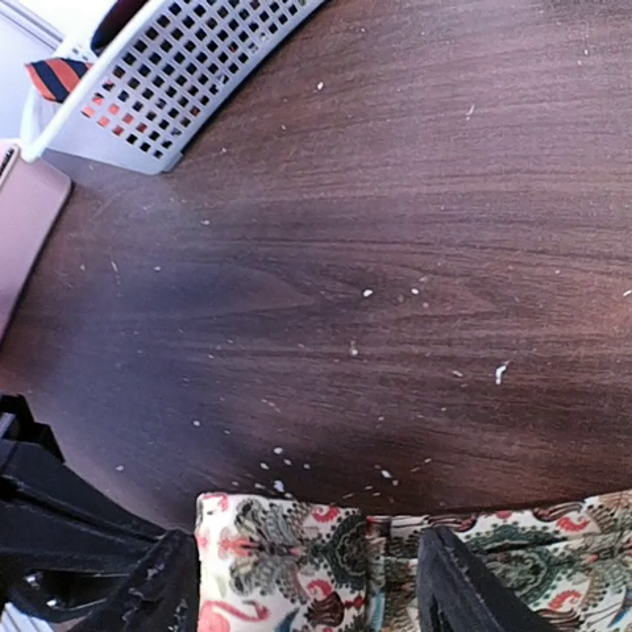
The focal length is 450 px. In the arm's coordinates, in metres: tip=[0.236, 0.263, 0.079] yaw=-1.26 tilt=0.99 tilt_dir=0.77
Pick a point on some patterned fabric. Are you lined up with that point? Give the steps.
Patterned fabric: at (623, 560)
Where the gripper would land if lowered vertically: (413, 532)
Offset right in the picture ≈ 0.071 m
Offset up in the picture ≈ -0.018 m
Picture right, in the arm's axes = (cos(yaw), sin(yaw)) = (cos(-1.26), sin(-1.26)) = (0.306, -0.952)
Picture up, in the arm's axes = (-sin(yaw), cos(yaw)) = (0.952, 0.306)
Move = offset right * picture right + offset up * picture up = 0.071 * (0.306, -0.952) + (-0.018) * (0.952, 0.306) = (0.005, -0.073) m
Goal = tip + move = (0.236, 0.263) + (0.005, -0.073) = (0.241, 0.190) m
Distance to move = sqrt(0.005^2 + (-0.073)^2) = 0.073 m
Lined up (within 0.02 m)? 0.073 >= 0.02, so no
